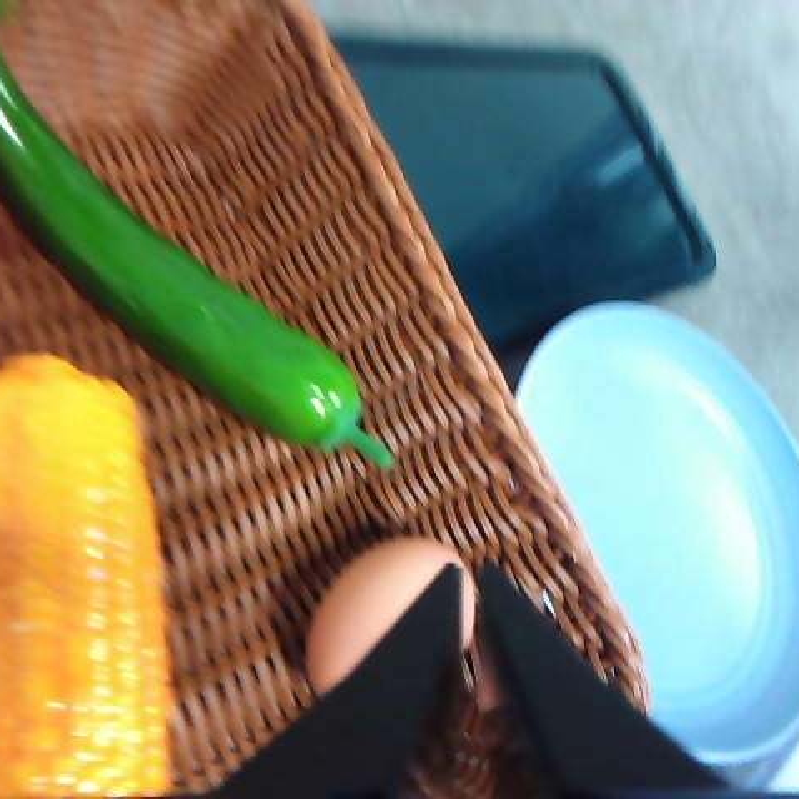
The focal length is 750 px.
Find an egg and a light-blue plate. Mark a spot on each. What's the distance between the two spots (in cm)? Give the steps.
Egg: at (377, 590), depth ≈ 21.7 cm
Light-blue plate: at (679, 466), depth ≈ 38.4 cm
Offset in the image plane ≈ 13.2 cm
Depth offset = 38.4 - 21.7 = 16.7 cm
Straight-line distance = sqrt(offset in the image plane^2 + depth offset^2) = sqrt(13.2^2 + 16.7^2) = 21.3 cm
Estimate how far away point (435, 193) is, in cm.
35.2
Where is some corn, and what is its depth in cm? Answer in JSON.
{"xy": [50, 648], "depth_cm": 15.8}
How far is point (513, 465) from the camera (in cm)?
24.4
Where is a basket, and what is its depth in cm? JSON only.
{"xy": [220, 115], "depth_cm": 27.7}
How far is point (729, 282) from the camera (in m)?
0.482
